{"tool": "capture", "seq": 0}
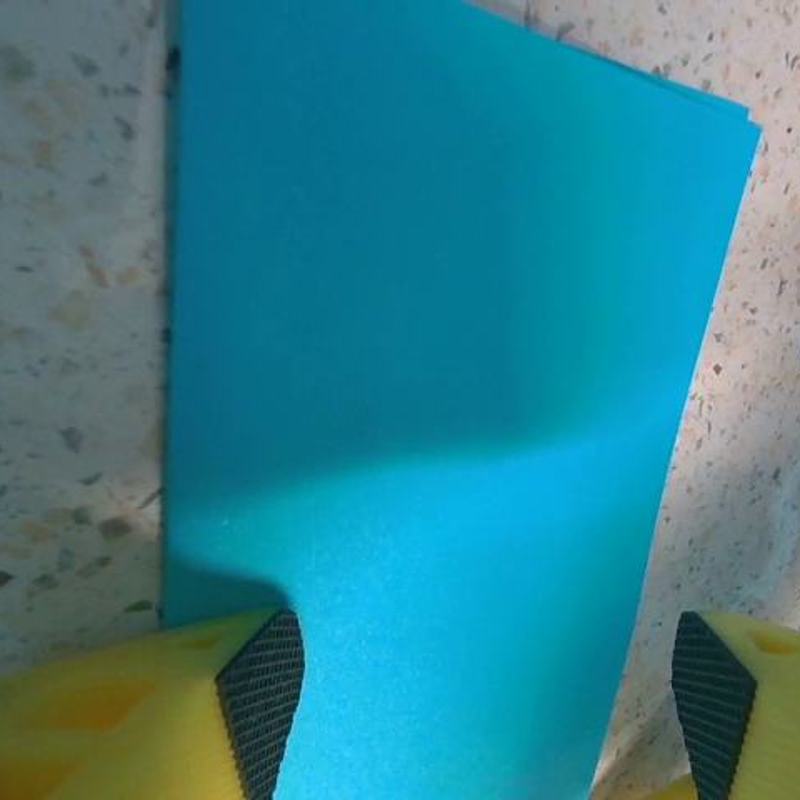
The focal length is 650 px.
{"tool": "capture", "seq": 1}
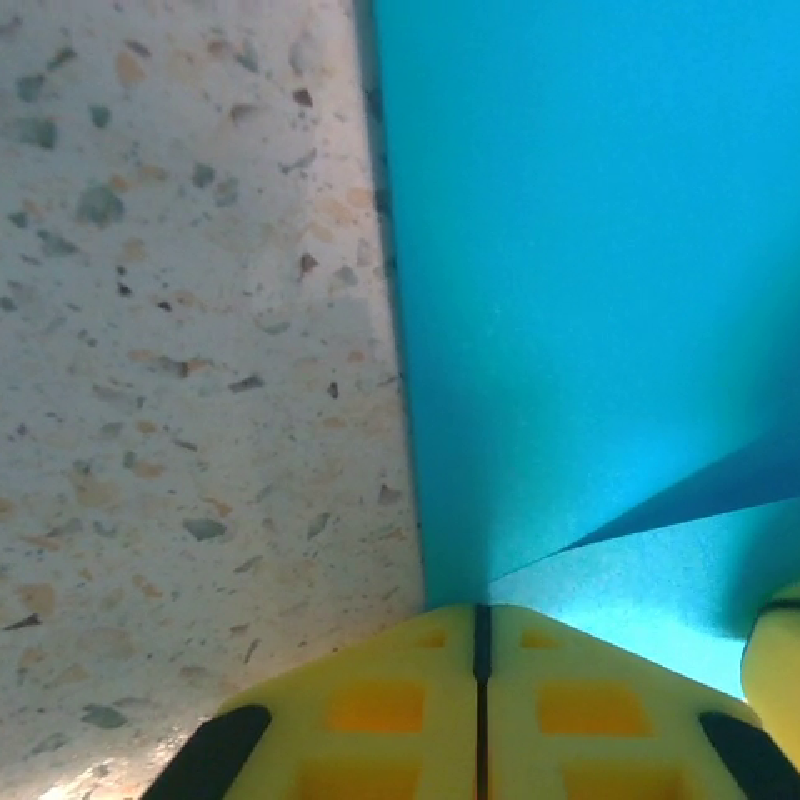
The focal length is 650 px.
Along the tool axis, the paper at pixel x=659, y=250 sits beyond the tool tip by 16 mm.
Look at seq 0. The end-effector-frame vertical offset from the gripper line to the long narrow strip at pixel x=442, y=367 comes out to 35 mm up.
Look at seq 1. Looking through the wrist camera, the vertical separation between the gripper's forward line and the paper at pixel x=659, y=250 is 52 mm up.
